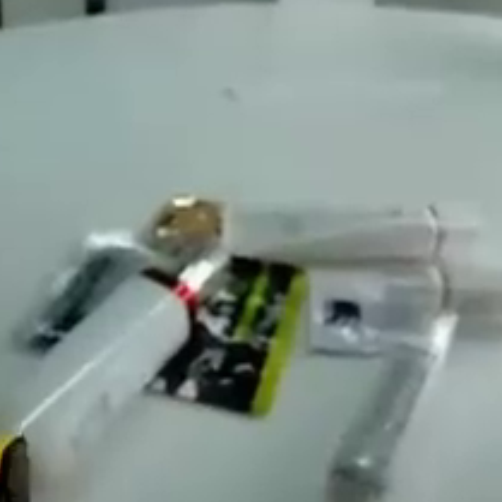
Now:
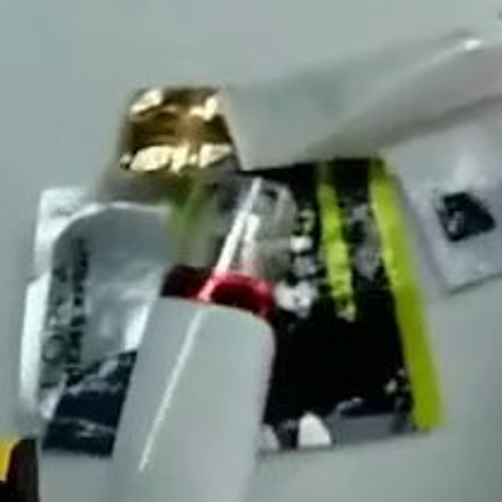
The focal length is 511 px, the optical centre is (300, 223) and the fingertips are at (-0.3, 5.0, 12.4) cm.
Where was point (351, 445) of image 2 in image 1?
[207, 405]
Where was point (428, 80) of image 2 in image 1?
[362, 235]
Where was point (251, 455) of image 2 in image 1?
[141, 382]
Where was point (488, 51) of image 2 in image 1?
[409, 226]
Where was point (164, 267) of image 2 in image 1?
[144, 269]
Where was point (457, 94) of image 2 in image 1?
[379, 249]
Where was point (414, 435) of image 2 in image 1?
[247, 416]
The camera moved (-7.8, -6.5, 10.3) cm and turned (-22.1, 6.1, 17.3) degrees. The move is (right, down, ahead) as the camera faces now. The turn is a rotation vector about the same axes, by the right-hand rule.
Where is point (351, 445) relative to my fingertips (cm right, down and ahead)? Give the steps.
Same point in image 1: (207, 405)
Lens distortion: large, but it has little effect on this depth
With the camera's turn undone = (207, 405) rotated by (22.1, -6.1, -17.3) degrees = (185, 231)
Shift in y = 231 - 445 = -214 px
Pixels from centre = 231 - 223 = 8 px
Depth = (focal length × move down - pixels from centre × move ahead) / shift = (511 × (-6.5) - 8 × 10.3) / (-214) = (-3321.5 - 82.4) / (-214) = -3403.9 / (-214) = 15.9 cm
Right of the camera ≈ 1.7 cm
Down from the camera ≈ 7.4 cm
From the fingertips = (right, down, depth) - fingertips = (1.7, 7.4, 15.9) - (-0.3, 5.0, 12.4) = (2.0, 2.4, 3.5) cm
Between the fingers? no
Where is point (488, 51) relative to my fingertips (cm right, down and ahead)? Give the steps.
Same point in image 1: (409, 226)
Lens distortion: too large to triangulate
Estimated depth ≈ 22.9 cm
Right of the camera ≈ 9.3 cm
Down from the camera ≈ -8.5 cm
From the fingertips = (right, down, depth) - fingertips = (9.3, -8.5, 22.9) - (-0.3, 5.0, 12.4) = (9.6, -13.5, 10.5) cm
Between the fingers? no
